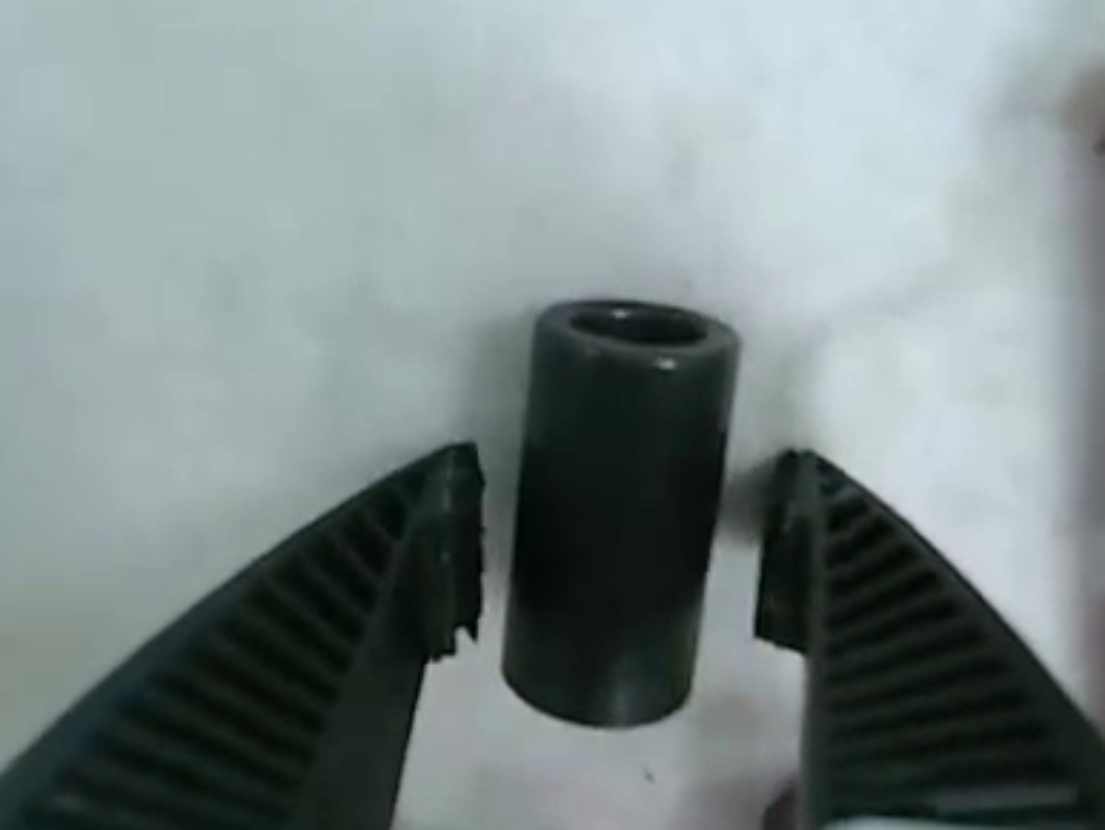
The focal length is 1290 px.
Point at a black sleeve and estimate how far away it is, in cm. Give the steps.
Position in the image: (619, 570)
Edge pixels: (590, 725), (641, 301)
Span in pixels = sqrt((641 - 590)^2 + (725 - 301)^2) = 427 px
Physical span ≈ 4.3 cm
Distance = focal length * physical span / span in pixels = 1290 * 4.3 / 427 = 13.0 cm
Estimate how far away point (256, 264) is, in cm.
13.1
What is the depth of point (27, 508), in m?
0.137
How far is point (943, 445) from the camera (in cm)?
12.9
